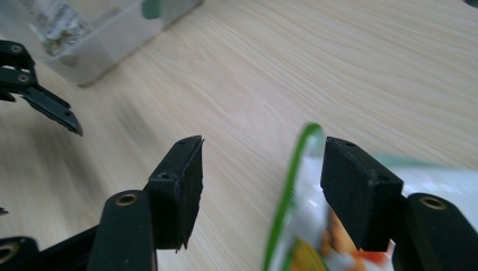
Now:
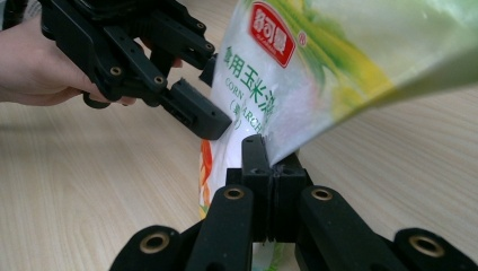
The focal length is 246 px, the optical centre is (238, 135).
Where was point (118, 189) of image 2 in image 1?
hidden
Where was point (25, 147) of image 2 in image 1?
[32, 162]
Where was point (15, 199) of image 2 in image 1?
[26, 228]
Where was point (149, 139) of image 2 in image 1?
hidden
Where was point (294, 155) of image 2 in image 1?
on the gripper
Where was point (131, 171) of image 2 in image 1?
hidden
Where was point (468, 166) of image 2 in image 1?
out of view
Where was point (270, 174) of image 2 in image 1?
moved
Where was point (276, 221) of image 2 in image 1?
moved
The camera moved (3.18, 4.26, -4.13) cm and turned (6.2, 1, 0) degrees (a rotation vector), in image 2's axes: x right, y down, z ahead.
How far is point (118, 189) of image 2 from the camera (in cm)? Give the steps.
Match in image 1: hidden, so can't triangulate
Estimated depth ≈ 23.2 cm
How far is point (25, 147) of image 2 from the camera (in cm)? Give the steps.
Match in image 1: (32, 162)
Lens distortion: small
With the camera's turn undone = (32, 162) rotated by (-6.2, -1, 0) degrees = (21, 190)
Shift in y = 190 - 147 = 43 px
Pixels from centre = 190 - 135 = 55 px
Depth = (focal length · move down - pixels from centre · move ahead) / shift = (246 · 4.26 - 55 · (-4.13)) / 43 = (1047.96 - (-227.15)) / 43 = 1275.11 / 43 = 29.7 cm
